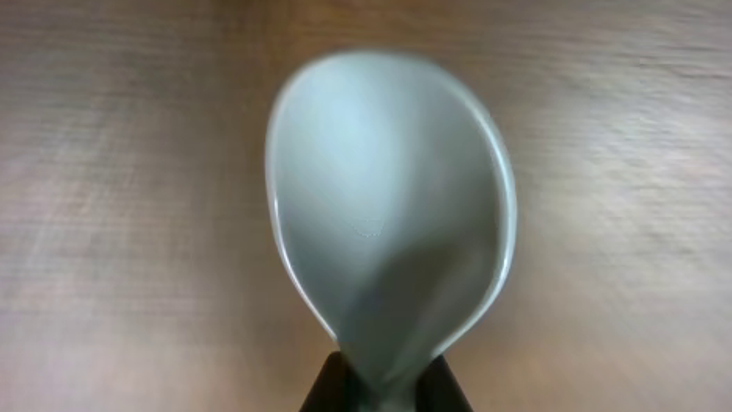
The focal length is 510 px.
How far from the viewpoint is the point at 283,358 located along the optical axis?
0.156 meters

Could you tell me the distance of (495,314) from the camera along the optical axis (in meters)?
0.148

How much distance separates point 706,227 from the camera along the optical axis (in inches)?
5.02

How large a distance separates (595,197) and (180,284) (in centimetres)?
10.5

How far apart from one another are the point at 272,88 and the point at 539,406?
0.159m

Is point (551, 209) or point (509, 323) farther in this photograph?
point (509, 323)

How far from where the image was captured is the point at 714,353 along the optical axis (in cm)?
17.1

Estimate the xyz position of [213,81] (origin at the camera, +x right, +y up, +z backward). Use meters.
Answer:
(-0.028, 0.023, -0.094)

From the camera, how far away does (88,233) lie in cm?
11.8

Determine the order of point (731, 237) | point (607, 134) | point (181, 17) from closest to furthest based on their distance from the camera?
point (181, 17)
point (607, 134)
point (731, 237)

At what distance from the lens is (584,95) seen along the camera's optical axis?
100 millimetres

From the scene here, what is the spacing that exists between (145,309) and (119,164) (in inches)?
1.92

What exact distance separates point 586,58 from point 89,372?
0.159 m

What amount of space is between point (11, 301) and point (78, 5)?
86mm

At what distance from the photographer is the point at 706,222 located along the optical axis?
12.6 centimetres

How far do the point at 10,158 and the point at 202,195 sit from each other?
37 millimetres

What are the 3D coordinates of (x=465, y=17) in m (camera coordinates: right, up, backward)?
(0.018, 0.033, -0.088)

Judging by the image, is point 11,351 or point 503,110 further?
point 11,351

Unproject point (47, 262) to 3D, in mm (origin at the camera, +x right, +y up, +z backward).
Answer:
(-76, -14, -124)

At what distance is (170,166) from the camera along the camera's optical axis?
10.7 cm

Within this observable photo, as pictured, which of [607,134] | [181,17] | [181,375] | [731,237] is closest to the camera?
[181,17]

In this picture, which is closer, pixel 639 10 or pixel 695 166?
pixel 639 10

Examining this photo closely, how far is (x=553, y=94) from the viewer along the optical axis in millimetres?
99
